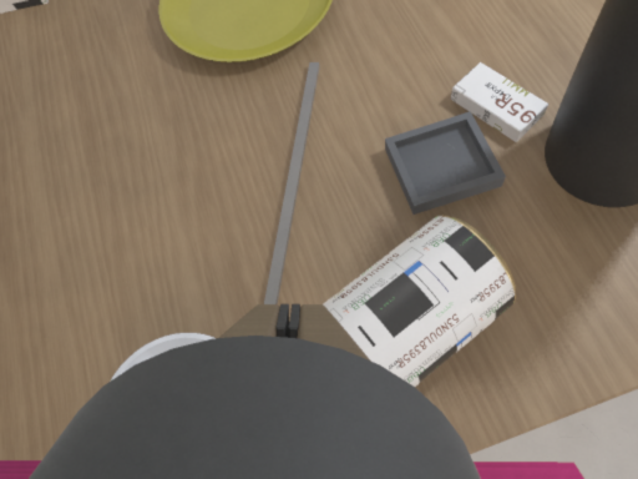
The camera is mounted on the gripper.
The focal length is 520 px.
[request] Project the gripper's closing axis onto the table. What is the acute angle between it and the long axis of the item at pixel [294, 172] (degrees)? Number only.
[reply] 82
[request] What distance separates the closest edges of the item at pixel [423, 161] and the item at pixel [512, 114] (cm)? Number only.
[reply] 0.9
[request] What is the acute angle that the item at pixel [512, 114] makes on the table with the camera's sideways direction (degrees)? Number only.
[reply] 46
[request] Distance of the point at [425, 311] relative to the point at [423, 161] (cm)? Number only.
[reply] 15.7
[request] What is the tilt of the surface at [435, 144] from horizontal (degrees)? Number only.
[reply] 1
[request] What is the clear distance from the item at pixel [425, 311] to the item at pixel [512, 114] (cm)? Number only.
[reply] 11.3
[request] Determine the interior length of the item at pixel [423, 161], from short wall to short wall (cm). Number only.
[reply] 6.1
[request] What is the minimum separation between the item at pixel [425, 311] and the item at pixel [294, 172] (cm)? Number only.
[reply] 4.0
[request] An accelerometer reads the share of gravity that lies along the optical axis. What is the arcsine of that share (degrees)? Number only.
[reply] 64
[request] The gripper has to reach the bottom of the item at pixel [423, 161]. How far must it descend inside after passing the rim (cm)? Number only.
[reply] 0.9
